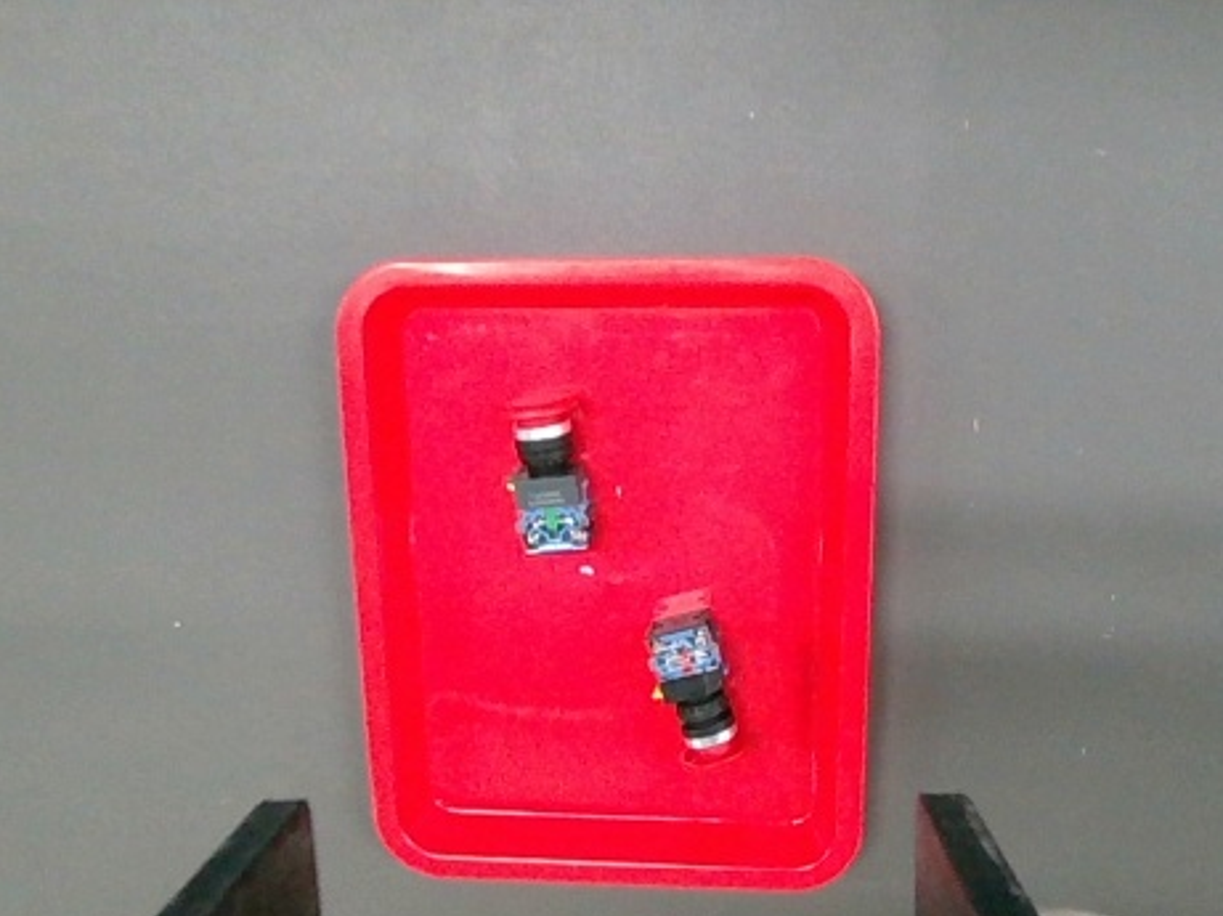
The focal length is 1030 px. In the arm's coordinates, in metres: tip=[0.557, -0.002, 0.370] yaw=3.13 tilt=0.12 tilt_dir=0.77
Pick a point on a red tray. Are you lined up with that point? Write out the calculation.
Red tray: pixel (526, 758)
Going straight down, the gripper lands at: (727, 470)
Gap right in the picture ~ -0.116 m
Gap up in the picture ~ -0.163 m
Picture right, in the arm's axes = (cos(yaw), sin(yaw)) = (cos(3.13), sin(3.13)) = (-1.000, 0.012)
Picture up, in the arm's axes = (-sin(yaw), cos(yaw)) = (-0.012, -1.000)
Move = gap right * picture right + gap up * picture up = -0.116 * (-1.000, 0.012) + (-0.163) * (-0.012, -1.000) = (0.118, 0.162) m
New position = tip + move = (0.557, -0.002) + (0.118, 0.162) = (0.675, 0.160) m
Length of the move = sqrt(0.118**2 + 0.162**2) = 0.200 m
Lined up (within 0.02 m)? 0.200 >= 0.02, so no
